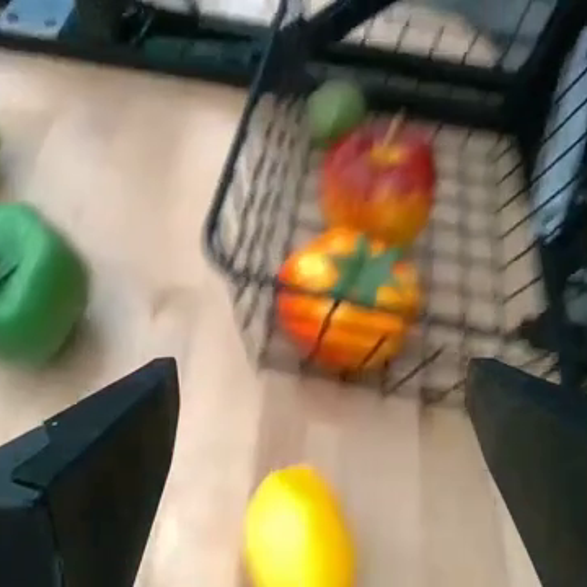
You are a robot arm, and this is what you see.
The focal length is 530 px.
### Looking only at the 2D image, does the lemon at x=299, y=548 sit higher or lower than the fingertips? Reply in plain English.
The lemon at x=299, y=548 is lower in the 2D image.

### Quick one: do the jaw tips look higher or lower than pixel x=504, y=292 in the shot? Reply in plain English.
In the shot, the jaw tips appear lower than pixel x=504, y=292.

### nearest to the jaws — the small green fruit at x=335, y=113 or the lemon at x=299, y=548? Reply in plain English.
The hand is nearer to either the small green fruit at x=335, y=113 or the lemon at x=299, y=548, and that one is the lemon.

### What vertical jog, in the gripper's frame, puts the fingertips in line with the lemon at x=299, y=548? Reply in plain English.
In the gripper's own frame, the vertical correction needed to align with the lemon at x=299, y=548 is 4.7 inches down.

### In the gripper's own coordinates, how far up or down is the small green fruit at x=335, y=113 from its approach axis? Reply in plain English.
In the end effector's frame, the vertical correction needed to align with the small green fruit at x=335, y=113 is 2.0 inches up.

